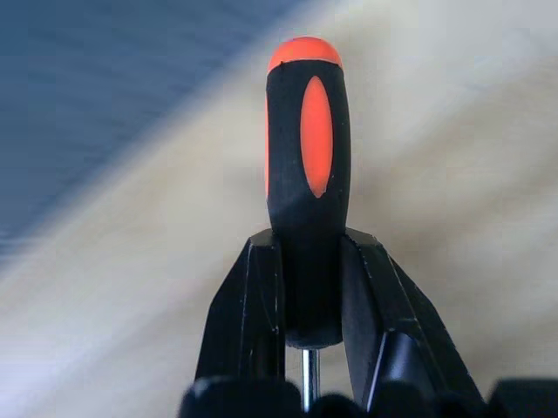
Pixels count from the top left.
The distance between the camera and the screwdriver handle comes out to 8.7 centimetres.
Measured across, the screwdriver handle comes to 2.2 centimetres.
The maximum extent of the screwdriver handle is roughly 8.3 centimetres.
